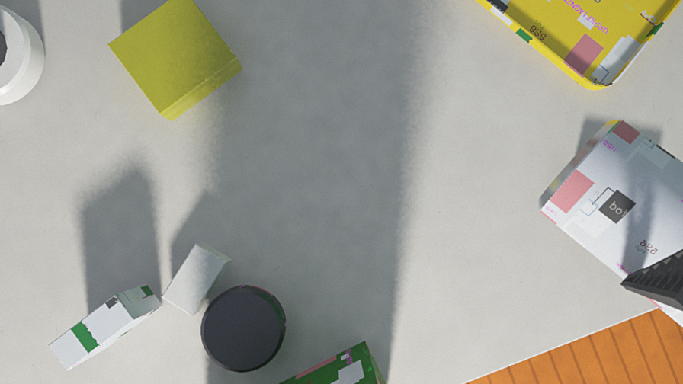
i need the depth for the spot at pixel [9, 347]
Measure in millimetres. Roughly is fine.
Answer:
~576 mm
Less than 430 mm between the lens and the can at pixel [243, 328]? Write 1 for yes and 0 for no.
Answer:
0
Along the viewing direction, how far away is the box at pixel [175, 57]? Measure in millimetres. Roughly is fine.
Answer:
~553 mm
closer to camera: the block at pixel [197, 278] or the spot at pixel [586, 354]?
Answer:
the block at pixel [197, 278]
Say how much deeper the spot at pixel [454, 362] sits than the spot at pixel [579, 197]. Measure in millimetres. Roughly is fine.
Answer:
~307 mm
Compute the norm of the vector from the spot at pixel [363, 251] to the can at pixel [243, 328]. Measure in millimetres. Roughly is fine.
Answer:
~149 mm
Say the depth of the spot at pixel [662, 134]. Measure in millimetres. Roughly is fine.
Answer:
~604 mm
